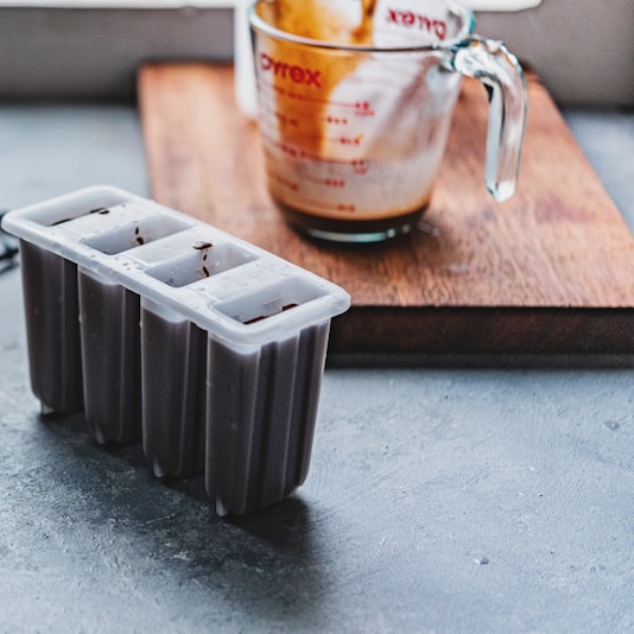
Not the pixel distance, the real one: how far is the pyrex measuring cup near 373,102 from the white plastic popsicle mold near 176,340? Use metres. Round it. 0.22 metres
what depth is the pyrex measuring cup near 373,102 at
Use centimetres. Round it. 103 centimetres
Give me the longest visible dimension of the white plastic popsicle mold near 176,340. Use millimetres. 168 millimetres
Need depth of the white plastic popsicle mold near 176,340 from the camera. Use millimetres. 875 millimetres
